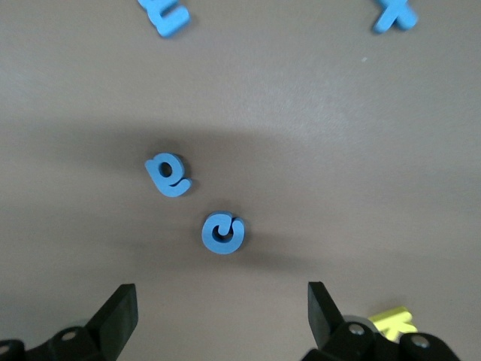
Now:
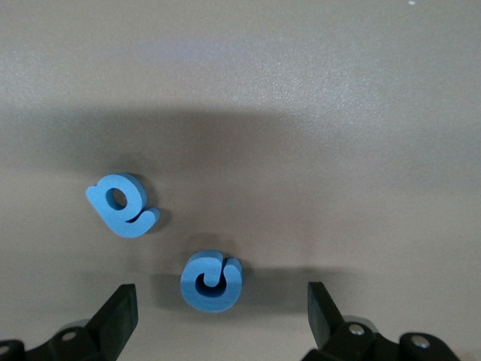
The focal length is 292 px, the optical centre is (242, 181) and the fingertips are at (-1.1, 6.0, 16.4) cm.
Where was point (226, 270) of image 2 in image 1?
[234, 224]
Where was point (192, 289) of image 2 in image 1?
[209, 236]
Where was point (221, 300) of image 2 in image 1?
[228, 245]
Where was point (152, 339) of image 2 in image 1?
[173, 273]
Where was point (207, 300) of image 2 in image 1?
[218, 244]
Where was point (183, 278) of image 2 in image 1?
[204, 228]
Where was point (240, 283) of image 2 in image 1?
[243, 234]
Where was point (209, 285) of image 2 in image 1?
[221, 234]
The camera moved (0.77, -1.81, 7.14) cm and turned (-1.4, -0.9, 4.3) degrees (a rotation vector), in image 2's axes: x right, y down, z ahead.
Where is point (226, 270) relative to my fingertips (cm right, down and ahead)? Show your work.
In image 1: (234, 224)
Lens distortion: small
Without the rotation = (234, 224) rotated by (1.4, 0.9, -4.3) degrees = (242, 217)
Parallax in y = 217 - 270 = -53 px
Pixels from centre = 217 - 181 = 36 px
Depth = (focal length * move down - pixels from centre * move ahead) / parallax = (292 * (-1.81) - 36 * 7.14) / (-53) = (-528.52 - 257.04) / (-53) = -785.56 / (-53) = 14.8 cm
Right of the camera = (x - centre x) * depth / focal length = (226 - 242) * 14.8 / 292 = -0.8 cm
Down from the camera = (y - centre y) * depth / focal length = (270 - 181) * 14.8 / 292 = 4.5 cm
Offset = (right, down, depth) - fingertips = (-0.8, 4.5, 14.8) - (-1.1, 6.0, 16.4) = (0.3, -1.5, -1.6) cm
Between the fingers? maybe
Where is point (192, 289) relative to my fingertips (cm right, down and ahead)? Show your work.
In image 1: (209, 236)
Lens distortion: small
Without the rotation = (209, 236) rotated by (1.4, 0.9, -4.3) degrees = (218, 231)
Parallax in y = 231 - 289 = -58 px
Pixels from centre = 231 - 181 = 50 px
Depth = (focal length * move down - pixels from centre * move ahead) / parallax = (292 * (-1.81) - 50 * 7.14) / (-58) = (-528.52 - 357) / (-58) = -885.52 / (-58) = 15.3 cm
Right of the camera = (x - centre x) * depth / focal length = (192 - 242) * 15.3 / 292 = -2.6 cm
Down from the camera = (y - centre y) * depth / focal length = (289 - 181) * 15.3 / 292 = 5.7 cm
Offset = (right, down, depth) - fingertips = (-2.6, 5.7, 15.3) - (-1.1, 6.0, 16.4) = (-1.5, -0.3, -1.1) cm
Between the fingers? yes
